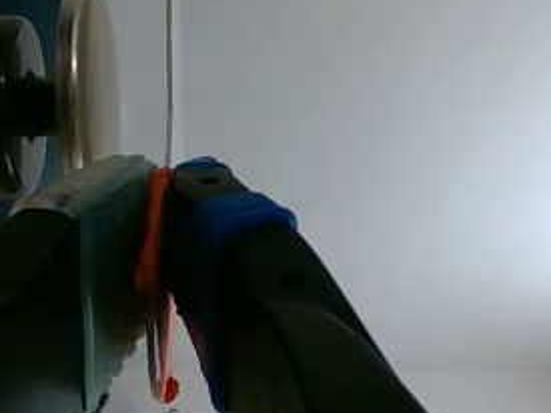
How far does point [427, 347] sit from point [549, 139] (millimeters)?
around 1090mm
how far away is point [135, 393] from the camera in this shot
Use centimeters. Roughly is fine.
around 254cm
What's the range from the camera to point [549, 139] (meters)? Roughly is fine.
around 1.62m
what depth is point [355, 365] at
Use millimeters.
around 77mm
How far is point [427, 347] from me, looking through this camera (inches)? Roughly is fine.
around 100in
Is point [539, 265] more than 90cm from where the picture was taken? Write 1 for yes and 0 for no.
1
